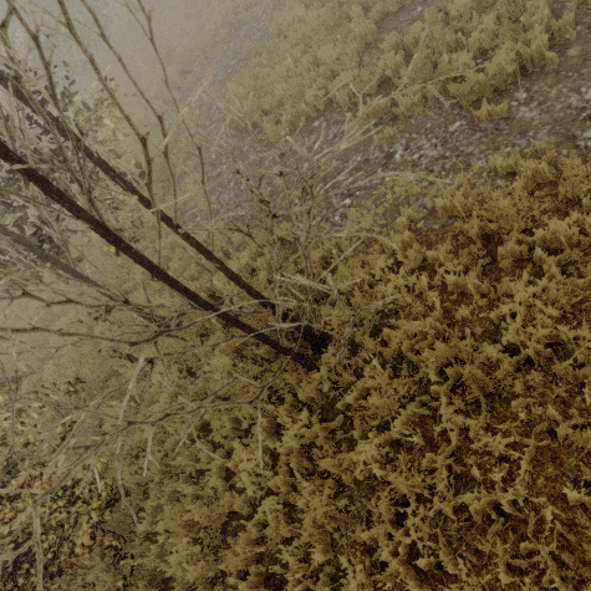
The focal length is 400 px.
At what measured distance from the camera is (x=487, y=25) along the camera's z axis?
22.8 ft

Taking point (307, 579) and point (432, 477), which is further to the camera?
point (307, 579)

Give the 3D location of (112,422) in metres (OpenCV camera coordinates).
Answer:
(-3.16, 2.25, 7.18)

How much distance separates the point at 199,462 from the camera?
6304 millimetres

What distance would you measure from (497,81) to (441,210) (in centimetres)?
255

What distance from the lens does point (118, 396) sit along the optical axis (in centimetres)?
774

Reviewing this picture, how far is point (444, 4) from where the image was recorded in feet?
27.1

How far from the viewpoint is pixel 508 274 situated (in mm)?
4875

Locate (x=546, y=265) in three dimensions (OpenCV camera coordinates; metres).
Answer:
(2.93, -0.34, 4.40)

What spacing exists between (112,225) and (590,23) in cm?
769

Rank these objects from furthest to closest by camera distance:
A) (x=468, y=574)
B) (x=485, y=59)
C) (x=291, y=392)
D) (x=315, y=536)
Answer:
(x=485, y=59) → (x=291, y=392) → (x=315, y=536) → (x=468, y=574)

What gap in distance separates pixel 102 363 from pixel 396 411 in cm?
684

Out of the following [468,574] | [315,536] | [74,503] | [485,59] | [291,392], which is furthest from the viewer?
[485,59]

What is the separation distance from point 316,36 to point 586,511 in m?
11.4

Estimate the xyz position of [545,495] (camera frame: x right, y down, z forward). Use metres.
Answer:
(2.42, 1.94, 3.52)

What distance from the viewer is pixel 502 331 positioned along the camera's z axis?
179 inches

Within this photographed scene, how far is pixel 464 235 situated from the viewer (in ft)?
18.2

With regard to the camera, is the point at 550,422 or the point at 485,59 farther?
the point at 485,59

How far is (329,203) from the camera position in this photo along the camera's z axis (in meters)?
7.69

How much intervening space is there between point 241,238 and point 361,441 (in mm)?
5540

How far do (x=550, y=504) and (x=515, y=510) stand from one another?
12.7 inches

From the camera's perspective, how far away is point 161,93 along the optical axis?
55.1 ft

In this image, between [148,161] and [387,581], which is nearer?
[148,161]
